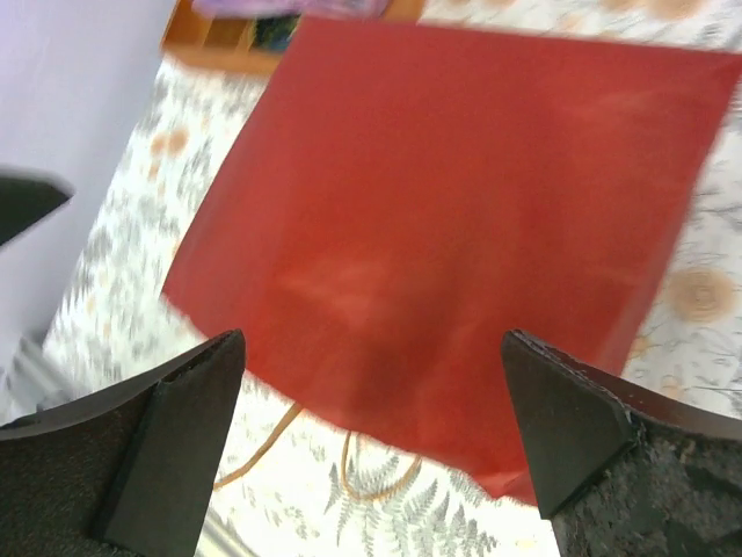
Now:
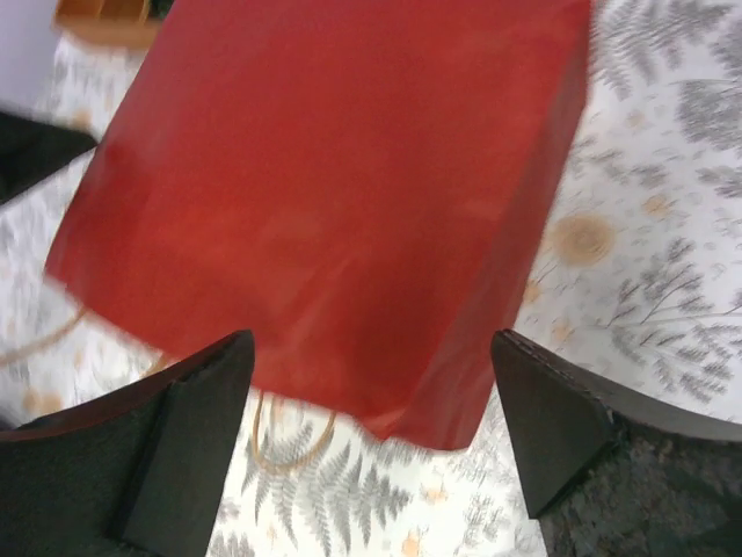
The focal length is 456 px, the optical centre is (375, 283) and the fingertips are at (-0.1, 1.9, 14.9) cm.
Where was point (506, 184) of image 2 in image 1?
[645, 249]
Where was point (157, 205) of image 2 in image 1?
[284, 251]
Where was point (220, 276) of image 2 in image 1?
[350, 328]
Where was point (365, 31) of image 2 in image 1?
[496, 85]
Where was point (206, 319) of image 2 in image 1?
[336, 370]
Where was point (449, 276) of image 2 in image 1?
[580, 340]
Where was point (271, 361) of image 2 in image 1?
[399, 415]
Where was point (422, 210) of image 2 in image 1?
[555, 271]
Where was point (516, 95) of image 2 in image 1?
[658, 158]
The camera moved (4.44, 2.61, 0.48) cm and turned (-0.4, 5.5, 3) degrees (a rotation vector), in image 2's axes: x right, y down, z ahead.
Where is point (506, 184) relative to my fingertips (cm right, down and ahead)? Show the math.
Same point in image 1: (645, 249)
Lens distortion: small
Corrected for the turn = (645, 249) rotated by (0.4, -5.5, -3) degrees = (587, 235)
Shift in x = 587 - 506 = 81 px
Pixels from centre = 587 - 375 = 212 px
Depth = (focal length × move right - pixels from centre × move ahead) / shift = (456 × 4.44 - 212 × 0.48) / 81 = (2024.64 - 101.76) / 81 = 1922.88 / 81 = 23.7 cm
Right of the camera = (x - centre x) × depth / focal length = (506 - 375) × 23.7 / 456 = 6.8 cm
Down from the camera = (y - centre y) × depth / focal length = (184 - 283) × 23.7 / 456 = -5.1 cm
Offset = (right, down, depth) - fingertips = (6.8, -5.1, 23.7) - (-0.1, 1.9, 14.9) = (6.9, -7.0, 8.8) cm
Between the fingers? no
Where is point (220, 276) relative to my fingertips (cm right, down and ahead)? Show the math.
Same point in image 1: (350, 328)
Lens distortion: small
Corrected for the turn = (350, 328) rotated by (0.4, -5.5, -3) degrees = (308, 328)
Shift in x = 308 - 220 = 88 px
Pixels from centre = 308 - 375 = -67 px
Depth = (focal length × move right - pixels from centre × move ahead) / shift = (456 × 4.44 - (-67) × 0.48) / 88 = (2024.64 - (-32.16)) / 88 = 2056.8 / 88 = 23.4 cm
Right of the camera = (x - centre x) × depth / focal length = (220 - 375) × 23.4 / 456 = -8.0 cm
Down from the camera = (y - centre y) × depth / focal length = (276 - 283) × 23.4 / 456 = -0.4 cm
Offset = (right, down, depth) - fingertips = (-8.0, -0.4, 23.4) - (-0.1, 1.9, 14.9) = (-7.9, -2.3, 8.5) cm
Between the fingers? no
